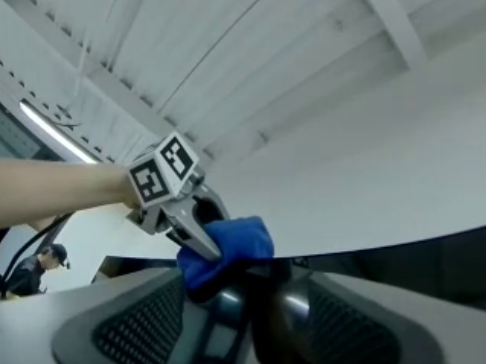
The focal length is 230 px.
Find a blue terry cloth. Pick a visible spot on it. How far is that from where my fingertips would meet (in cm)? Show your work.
Where the fingertips would meet: at (234, 271), depth ≈ 10.7 cm
Blue terry cloth: at (243, 238), depth ≈ 31.9 cm
Forward = object depth - fingertip depth = 31.9 - 10.7 = 21.2 cm
Right of the fingertips ≈ -0.2 cm
Down from the fingertips ≈ 5.4 cm
Straight-line distance = √(forward² + right² + down²) = √(21.2² + (-0.2)² + 5.4²) = 21.9 cm
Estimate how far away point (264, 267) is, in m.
0.277
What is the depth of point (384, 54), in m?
1.073
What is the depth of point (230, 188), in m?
1.616
